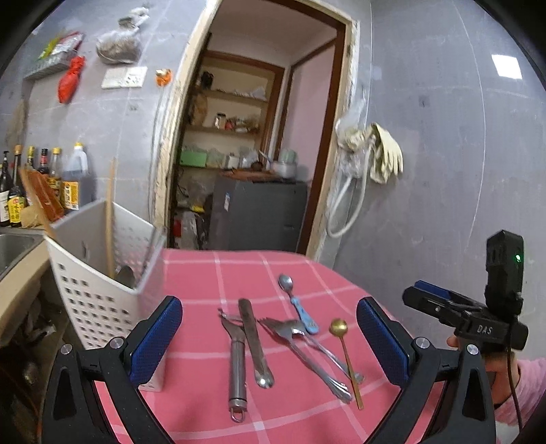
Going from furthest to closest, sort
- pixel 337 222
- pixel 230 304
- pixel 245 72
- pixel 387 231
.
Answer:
1. pixel 245 72
2. pixel 337 222
3. pixel 387 231
4. pixel 230 304

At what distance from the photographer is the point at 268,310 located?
329 mm

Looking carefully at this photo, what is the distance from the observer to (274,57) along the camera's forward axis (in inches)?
61.94

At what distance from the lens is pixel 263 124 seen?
74.89 inches

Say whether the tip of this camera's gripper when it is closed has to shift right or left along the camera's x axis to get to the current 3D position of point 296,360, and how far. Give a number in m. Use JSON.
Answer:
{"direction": "right", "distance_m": 0.034}

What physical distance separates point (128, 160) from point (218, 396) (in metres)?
0.745

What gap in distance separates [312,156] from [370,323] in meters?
1.403

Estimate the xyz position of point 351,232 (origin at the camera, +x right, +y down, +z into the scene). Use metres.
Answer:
(0.394, -0.026, 0.956)

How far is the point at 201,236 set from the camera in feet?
5.691

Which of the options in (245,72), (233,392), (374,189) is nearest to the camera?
(233,392)

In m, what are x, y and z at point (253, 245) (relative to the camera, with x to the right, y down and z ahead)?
(-0.104, 0.043, 1.306)

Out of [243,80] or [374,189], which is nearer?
[374,189]

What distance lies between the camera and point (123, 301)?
107 mm

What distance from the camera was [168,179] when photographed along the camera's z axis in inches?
27.37

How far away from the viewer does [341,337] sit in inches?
10.73

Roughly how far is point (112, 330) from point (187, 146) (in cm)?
204.6

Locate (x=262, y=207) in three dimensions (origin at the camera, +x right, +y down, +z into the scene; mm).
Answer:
(-42, -181, 1236)

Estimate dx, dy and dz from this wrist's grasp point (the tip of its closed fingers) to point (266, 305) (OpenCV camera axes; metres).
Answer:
(-0.006, 0.078, 0.210)

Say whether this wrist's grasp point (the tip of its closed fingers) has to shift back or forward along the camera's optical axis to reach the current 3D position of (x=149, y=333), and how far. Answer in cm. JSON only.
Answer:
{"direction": "back", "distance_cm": 5.8}

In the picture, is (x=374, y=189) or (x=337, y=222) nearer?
(x=374, y=189)

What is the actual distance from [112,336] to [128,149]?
2.292 ft

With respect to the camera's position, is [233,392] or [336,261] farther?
[336,261]

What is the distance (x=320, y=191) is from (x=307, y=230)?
0.694ft

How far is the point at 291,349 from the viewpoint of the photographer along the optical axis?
0.255 m

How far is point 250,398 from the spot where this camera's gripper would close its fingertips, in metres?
0.141

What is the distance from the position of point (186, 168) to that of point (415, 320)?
2.032 metres

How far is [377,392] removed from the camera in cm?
18.0
